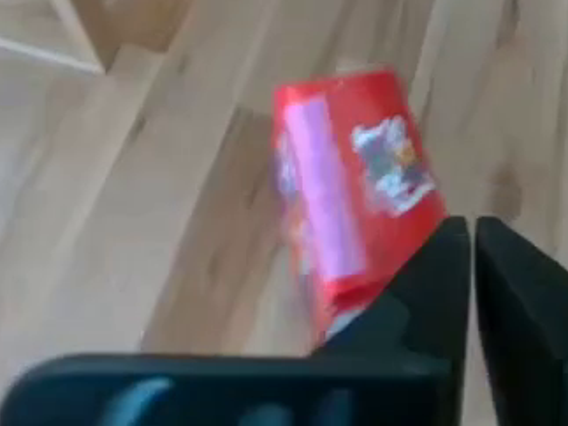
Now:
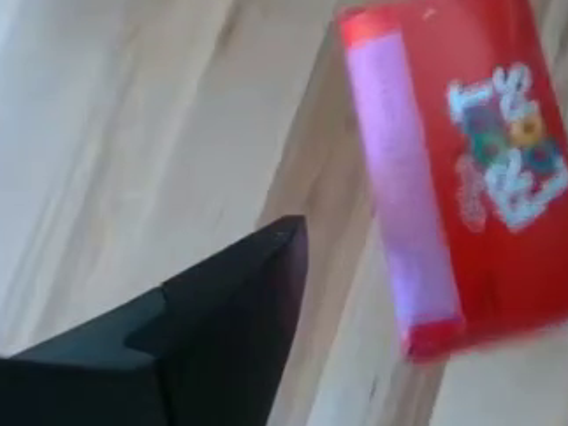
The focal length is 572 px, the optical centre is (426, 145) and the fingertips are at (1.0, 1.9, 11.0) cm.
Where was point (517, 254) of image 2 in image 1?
[401, 228]
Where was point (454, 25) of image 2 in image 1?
[356, 93]
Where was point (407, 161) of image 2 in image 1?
[327, 175]
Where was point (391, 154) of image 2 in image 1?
[317, 171]
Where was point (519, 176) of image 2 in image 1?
[401, 182]
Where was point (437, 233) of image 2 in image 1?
[351, 217]
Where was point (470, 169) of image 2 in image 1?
[370, 178]
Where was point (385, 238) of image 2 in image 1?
[315, 225]
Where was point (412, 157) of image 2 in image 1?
[331, 172]
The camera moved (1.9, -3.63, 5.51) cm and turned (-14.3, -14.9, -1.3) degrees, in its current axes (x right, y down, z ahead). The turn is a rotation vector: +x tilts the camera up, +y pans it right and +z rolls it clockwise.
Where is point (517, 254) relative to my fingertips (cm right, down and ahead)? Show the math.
Same point in image 1: (401, 228)
Lens distortion: small
Without the rotation = (401, 228) rotated by (14.3, 14.9, 1.3) degrees = (552, 85)
Shift in y = 85 - 254 = -169 px
Pixels from centre = 85 - 145 = -60 px
Depth = (focal length · move down - pixels from centre · move ahead) / shift = (572 · (-3.63) - (-60) · 5.51) / (-169) = (-2076.36 - (-330.6)) / (-169) = -1745.76 / (-169) = 10.3 cm
Right of the camera = (x - centre x) · depth / focal length = (517 - 426) · 10.3 / 572 = 1.6 cm
Down from the camera = (y - centre y) · depth / focal length = (254 - 145) · 10.3 / 572 = 2.0 cm
From the fingertips = (right, down, depth) - fingertips = (1.6, 2.0, 10.3) - (1.0, 1.9, 11.0) = (0.6, 0.1, -0.7) cm
Between the fingers? yes
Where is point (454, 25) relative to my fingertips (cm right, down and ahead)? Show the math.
Same point in image 1: (356, 93)
Lens distortion: small
Without the rotation = (356, 93) rotated by (14.3, 14.9, 1.3) degrees = (510, -59)
Shift in y = -59 - 25 = -84 px
Pixels from centre = -59 - 145 = -204 px
Depth = (focal length · move down - pixels from centre · move ahead) / shift = (572 · (-3.63) - (-204) · 5.51) / (-84) = (-2076.36 - (-1124.04)) / (-84) = -952.32 / (-84) = 11.3 cm
Right of the camera = (x - centre x) · depth / focal length = (454 - 426) · 11.3 / 572 = 0.6 cm
Down from the camera = (y - centre y) · depth / focal length = (25 - 145) · 11.3 / 572 = -2.4 cm
From the fingertips = (right, down, depth) - fingertips = (0.6, -2.4, 11.3) - (1.0, 1.9, 11.0) = (-0.4, -4.3, 0.3) cm
Between the fingers? no
